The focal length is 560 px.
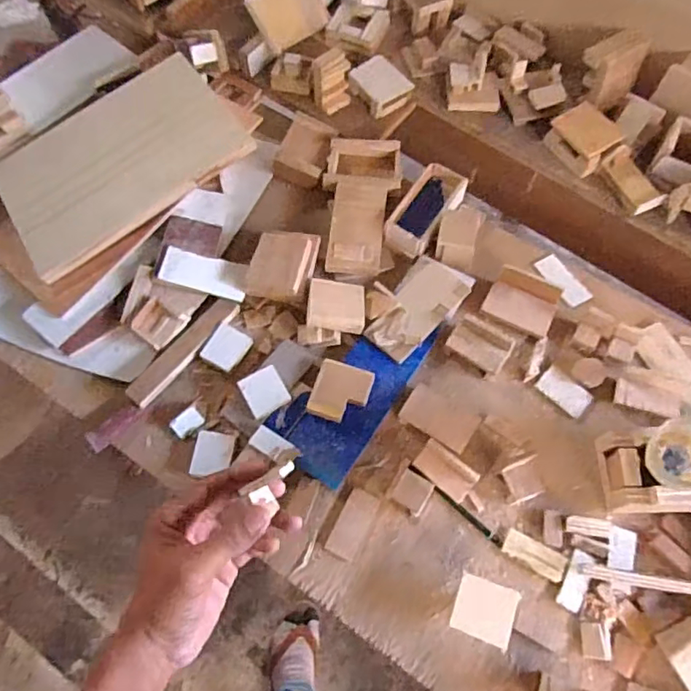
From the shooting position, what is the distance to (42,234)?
2.367 feet

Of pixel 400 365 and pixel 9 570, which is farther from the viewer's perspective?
pixel 9 570

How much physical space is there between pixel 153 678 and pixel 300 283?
1.438 ft

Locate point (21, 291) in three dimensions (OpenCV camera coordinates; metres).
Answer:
(-0.410, -0.069, 0.711)

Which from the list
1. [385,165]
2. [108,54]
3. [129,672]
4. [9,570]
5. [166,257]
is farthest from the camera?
[9,570]

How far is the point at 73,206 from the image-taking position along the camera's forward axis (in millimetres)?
734

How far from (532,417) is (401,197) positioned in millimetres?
335

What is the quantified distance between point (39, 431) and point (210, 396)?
0.971 m

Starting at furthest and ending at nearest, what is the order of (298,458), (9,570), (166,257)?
(9,570)
(166,257)
(298,458)

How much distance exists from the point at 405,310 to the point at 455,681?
0.404 meters

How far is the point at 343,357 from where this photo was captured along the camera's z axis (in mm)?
698

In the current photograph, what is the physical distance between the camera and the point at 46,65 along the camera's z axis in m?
0.864

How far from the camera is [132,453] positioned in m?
0.662

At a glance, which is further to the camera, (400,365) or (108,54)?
(108,54)

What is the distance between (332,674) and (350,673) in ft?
0.129

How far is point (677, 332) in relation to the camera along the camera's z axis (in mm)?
700

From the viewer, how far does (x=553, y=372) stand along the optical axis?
2.247ft

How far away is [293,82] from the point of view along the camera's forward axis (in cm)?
83.1

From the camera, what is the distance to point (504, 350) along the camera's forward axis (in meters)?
0.668

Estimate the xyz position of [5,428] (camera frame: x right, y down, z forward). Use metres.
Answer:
(-0.858, 0.210, 1.431)

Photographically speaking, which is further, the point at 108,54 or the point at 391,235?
the point at 108,54

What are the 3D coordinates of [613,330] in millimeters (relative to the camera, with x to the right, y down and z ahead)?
(325, -18, 675)

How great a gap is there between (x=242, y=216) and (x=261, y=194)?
0.151 ft
